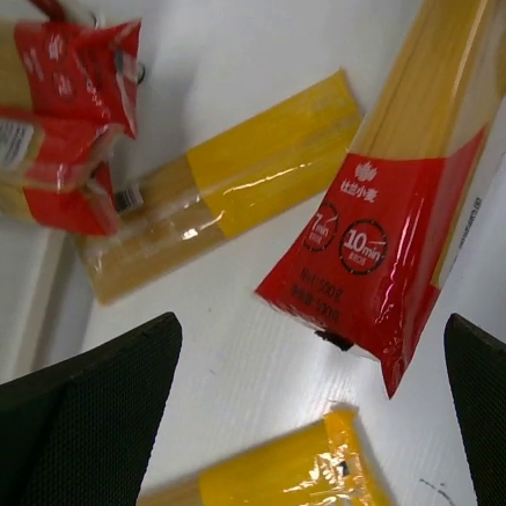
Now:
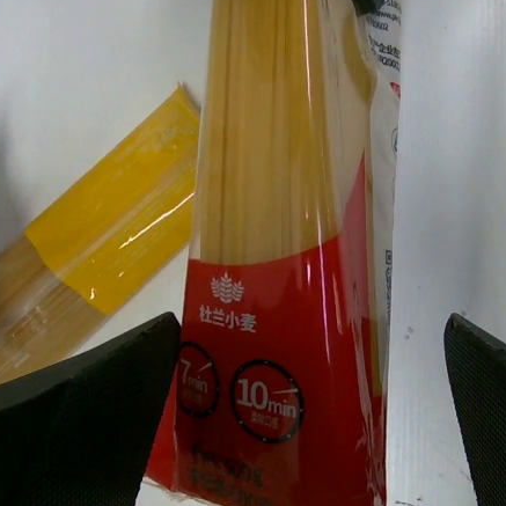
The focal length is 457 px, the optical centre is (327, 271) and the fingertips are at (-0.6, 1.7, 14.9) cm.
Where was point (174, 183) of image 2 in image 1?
[314, 144]
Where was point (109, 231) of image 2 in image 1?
[252, 167]
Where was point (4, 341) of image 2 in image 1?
[143, 232]
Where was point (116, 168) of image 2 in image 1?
[272, 121]
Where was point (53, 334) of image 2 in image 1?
[182, 239]
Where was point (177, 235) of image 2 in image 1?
[304, 188]
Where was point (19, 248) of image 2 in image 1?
[178, 163]
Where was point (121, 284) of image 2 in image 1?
[247, 214]
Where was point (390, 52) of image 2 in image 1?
out of view
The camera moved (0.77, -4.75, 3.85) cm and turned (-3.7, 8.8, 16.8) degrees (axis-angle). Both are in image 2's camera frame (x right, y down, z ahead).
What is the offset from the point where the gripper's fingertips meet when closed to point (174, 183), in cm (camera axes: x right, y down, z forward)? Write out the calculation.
Match in image 1: (314, 144)
Lens distortion: small
Without the rotation = (314, 144) rotated by (3.7, -8.8, -16.8) degrees = (200, 129)
Shift in y = 129 - 183 = -54 px
Pixels from centre = 129 - 271 = -142 px
Depth = (focal length * move down - pixels from centre * move ahead) / shift = (457 * (-4.75) - (-142) * 3.85) / (-54) = (-2170.75 - (-546.7)) / (-54) = -1624.05 / (-54) = 30.1 cm
Right of the camera = (x - centre x) * depth / focal length = (174 - 327) * 30.1 / 457 = -10.1 cm
Down from the camera = (y - centre y) * depth / focal length = (183 - 271) * 30.1 / 457 = -5.8 cm
From the fingertips = (right, down, depth) - fingertips = (-10.1, -5.8, 30.1) - (-0.6, 1.7, 14.9) = (-9.5, -7.5, 15.2) cm
Between the fingers? no
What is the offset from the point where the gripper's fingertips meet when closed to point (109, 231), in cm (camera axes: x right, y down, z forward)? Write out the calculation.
Match in image 1: (252, 167)
Lens distortion: small
Without the rotation = (252, 167) rotated by (3.7, -8.8, -16.8) degrees = (143, 169)
Shift in y = 169 - 231 = -62 px
Pixels from centre = 169 - 271 = -102 px
Depth = (focal length * move down - pixels from centre * move ahead) / shift = (457 * (-4.75) - (-102) * 3.85) / (-62) = (-2170.75 - (-392.7)) / (-62) = -1778.05 / (-62) = 28.7 cm
Right of the camera = (x - centre x) * depth / focal length = (109 - 327) * 28.7 / 457 = -13.7 cm
Down from the camera = (y - centre y) * depth / focal length = (231 - 271) * 28.7 / 457 = -2.5 cm
From the fingertips = (right, down, depth) - fingertips = (-13.7, -2.5, 28.7) - (-0.6, 1.7, 14.9) = (-13.1, -4.2, 13.8) cm
Between the fingers? no
